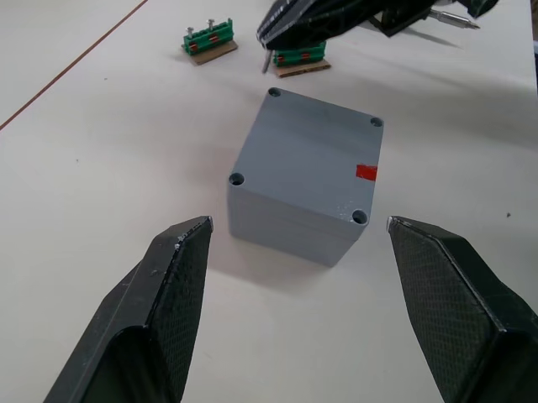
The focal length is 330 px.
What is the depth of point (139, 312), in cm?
5.7
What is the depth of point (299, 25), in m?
0.149
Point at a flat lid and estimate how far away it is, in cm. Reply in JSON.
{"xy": [303, 150], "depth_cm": 17.5}
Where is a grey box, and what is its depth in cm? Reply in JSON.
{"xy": [287, 231], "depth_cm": 18.0}
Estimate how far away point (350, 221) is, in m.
0.156
